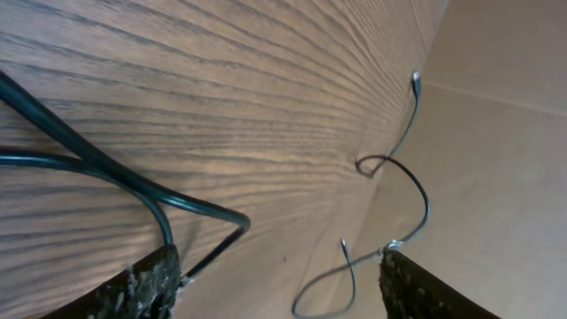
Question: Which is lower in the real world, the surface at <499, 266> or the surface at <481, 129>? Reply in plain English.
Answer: It's the surface at <481, 129>.

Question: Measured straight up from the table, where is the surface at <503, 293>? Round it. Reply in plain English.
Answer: It's 10 inches up.

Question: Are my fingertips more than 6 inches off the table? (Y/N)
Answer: N

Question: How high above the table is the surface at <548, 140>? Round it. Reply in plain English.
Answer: It's 9 inches up.

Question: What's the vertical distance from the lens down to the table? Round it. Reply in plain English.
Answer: The camera is at 5 inches.

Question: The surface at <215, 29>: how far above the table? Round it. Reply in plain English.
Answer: It's 0 inches up.

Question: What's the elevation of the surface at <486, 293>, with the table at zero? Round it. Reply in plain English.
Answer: It's 10 inches up.

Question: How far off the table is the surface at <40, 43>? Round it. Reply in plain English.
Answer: It's 0 inches up.

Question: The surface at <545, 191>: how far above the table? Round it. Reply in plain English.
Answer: It's 10 inches up.

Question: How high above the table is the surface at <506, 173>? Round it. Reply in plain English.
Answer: It's 8 inches up.

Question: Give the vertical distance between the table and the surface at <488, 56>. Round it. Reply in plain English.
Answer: Its height is 4 inches.

